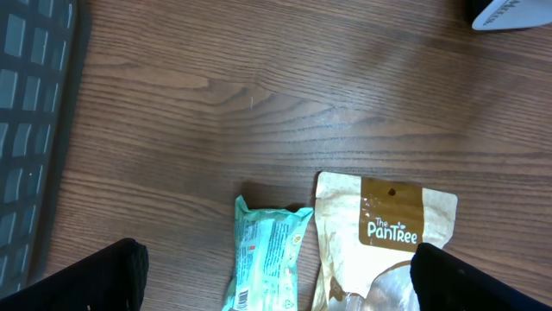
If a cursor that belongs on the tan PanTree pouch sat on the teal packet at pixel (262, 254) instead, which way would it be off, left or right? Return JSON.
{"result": "left"}
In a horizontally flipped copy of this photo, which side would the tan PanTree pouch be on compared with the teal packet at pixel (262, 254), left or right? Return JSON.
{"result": "left"}
